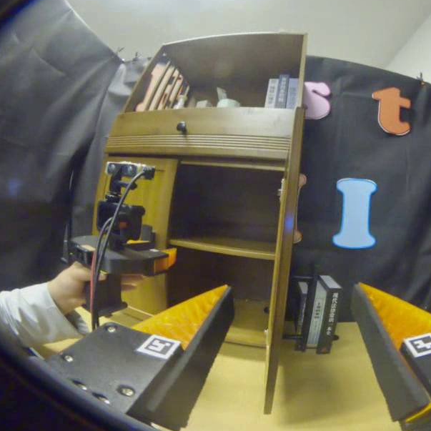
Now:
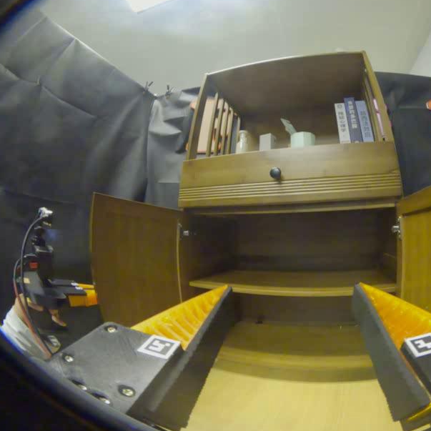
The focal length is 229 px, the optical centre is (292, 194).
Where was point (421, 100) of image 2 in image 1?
[368, 89]
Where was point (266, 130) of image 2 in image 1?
[206, 97]
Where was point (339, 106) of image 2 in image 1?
[273, 81]
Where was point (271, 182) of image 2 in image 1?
[178, 135]
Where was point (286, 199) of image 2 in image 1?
[186, 151]
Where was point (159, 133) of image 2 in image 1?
[115, 93]
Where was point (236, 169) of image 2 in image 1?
[155, 122]
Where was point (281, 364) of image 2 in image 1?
hidden
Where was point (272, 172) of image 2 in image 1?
[179, 126]
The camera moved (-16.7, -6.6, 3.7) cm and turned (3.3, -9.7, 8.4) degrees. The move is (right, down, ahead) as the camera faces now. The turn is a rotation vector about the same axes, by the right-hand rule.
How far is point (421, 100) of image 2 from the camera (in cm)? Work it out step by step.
Match in image 1: (368, 89)
Lens distortion: too large to triangulate
Estimated depth ≈ 85.9 cm
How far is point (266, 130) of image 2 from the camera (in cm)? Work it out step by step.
Match in image 1: (206, 97)
Lens distortion: too large to triangulate
Estimated depth ≈ 91.5 cm
